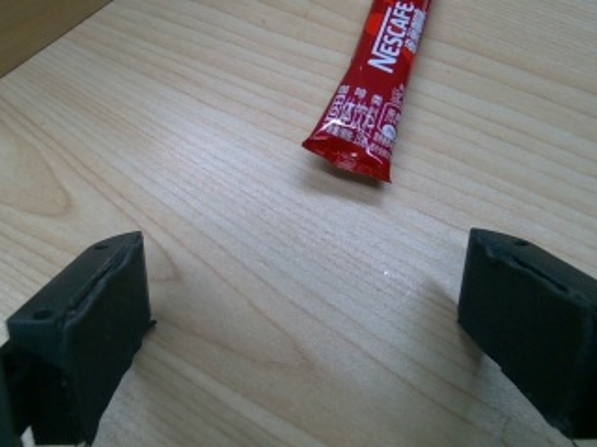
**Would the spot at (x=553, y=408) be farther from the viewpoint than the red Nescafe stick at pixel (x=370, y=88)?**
no

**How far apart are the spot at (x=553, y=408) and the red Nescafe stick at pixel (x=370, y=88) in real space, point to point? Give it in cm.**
9.3 cm

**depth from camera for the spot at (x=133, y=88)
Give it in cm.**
13.8 cm

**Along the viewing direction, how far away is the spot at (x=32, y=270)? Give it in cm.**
10.3 cm

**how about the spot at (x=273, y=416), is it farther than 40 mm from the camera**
yes

